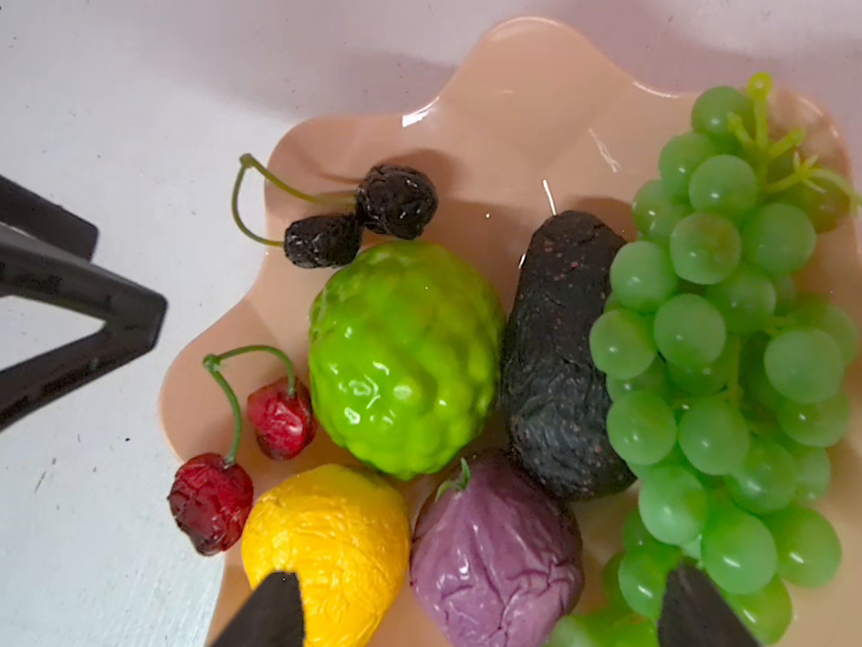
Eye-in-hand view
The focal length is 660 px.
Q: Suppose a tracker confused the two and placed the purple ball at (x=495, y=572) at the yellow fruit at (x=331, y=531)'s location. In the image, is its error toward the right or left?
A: left
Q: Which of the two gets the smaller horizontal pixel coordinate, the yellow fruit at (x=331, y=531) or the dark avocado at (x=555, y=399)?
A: the yellow fruit
